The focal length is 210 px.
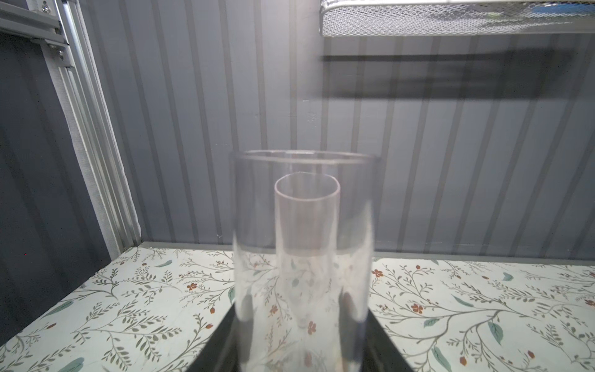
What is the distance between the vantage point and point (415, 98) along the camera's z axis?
353mm

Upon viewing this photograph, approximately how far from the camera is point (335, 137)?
385 millimetres

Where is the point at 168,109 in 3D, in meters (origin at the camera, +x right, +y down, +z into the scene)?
(-0.245, -0.135, 0.393)

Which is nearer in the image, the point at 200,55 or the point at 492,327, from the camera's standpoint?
the point at 492,327

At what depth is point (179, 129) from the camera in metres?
0.403

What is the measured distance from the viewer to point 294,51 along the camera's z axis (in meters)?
0.345

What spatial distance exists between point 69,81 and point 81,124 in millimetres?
67

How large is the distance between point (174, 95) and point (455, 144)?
0.517m

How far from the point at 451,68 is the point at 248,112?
1.134ft

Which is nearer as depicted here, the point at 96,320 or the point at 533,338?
the point at 533,338

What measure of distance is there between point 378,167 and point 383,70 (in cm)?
15.4

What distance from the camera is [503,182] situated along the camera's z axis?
15.22 inches

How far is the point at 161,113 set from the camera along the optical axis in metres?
0.396

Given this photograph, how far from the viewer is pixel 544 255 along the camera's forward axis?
426 mm

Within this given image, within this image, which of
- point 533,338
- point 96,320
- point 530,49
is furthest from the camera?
point 530,49

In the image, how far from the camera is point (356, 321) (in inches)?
2.05

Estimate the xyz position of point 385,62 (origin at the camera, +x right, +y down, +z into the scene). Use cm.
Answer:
(14.2, -18.9, 33.9)
